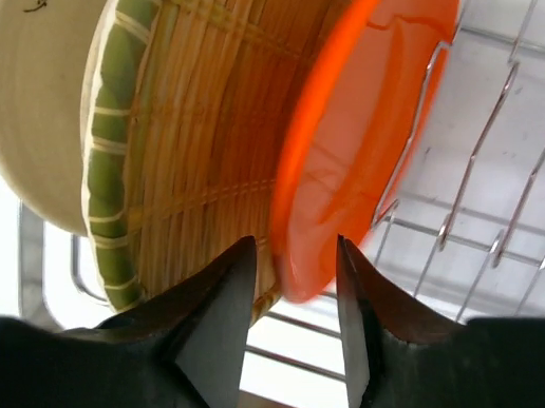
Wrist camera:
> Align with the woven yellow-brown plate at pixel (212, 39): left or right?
left
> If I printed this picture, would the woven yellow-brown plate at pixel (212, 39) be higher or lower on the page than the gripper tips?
higher
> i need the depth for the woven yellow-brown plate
around 109 millimeters
